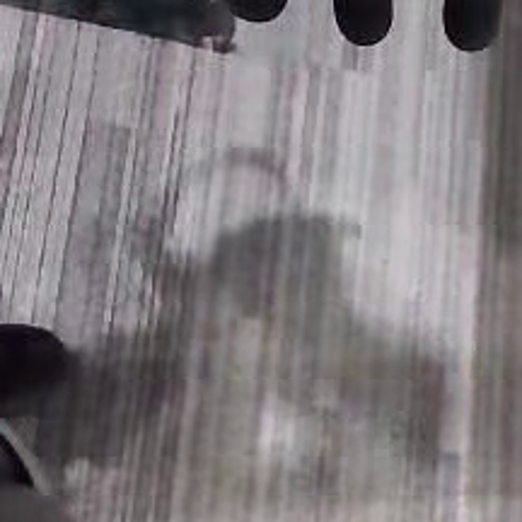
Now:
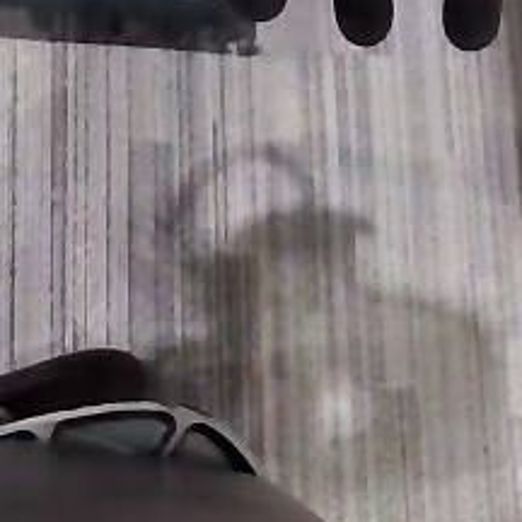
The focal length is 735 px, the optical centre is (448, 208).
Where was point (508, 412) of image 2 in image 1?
[435, 445]
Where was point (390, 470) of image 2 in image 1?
[304, 487]
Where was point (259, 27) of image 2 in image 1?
[239, 25]
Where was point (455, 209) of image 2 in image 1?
[410, 233]
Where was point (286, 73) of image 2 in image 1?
[258, 75]
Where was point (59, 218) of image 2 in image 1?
[1, 187]
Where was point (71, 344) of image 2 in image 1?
out of view
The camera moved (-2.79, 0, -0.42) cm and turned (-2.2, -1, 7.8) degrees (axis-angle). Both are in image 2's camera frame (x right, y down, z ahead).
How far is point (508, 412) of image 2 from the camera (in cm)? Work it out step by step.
Match in image 1: (435, 445)
Lens distortion: small
With the camera's turn undone = (435, 445) rotated by (2.2, 1, -7.8) degrees = (478, 413)
Disparity in x = 478 − 508 = -30 px
Pixels from centre = 478 − 448 = 30 px
Depth = (focal length × move right − pixels from centre × move ahead) / disparity = (735 × (-2.79) − 30 × (-0.42)) / (-30) = (-2050.65 − (-12.6)) / (-30) = -2038.05 / (-30) = 67.9 cm
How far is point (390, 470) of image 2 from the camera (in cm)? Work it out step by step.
Match in image 1: (304, 487)
Lens distortion: small
With the camera's turn undone = (304, 487) rotated by (2.2, 1, -7.8) degrees = (356, 470)
Disparity in x = 356 − 390 = -34 px
Pixels from centre = 356 − 448 = -92 px
Depth = (focal length × move right − pixels from centre × move ahead) / disparity = (735 × (-2.79) − (-92) × (-0.42)) / (-34) = (-2050.65 − 38.64) / (-34) = -2089.29 / (-34) = 61.4 cm
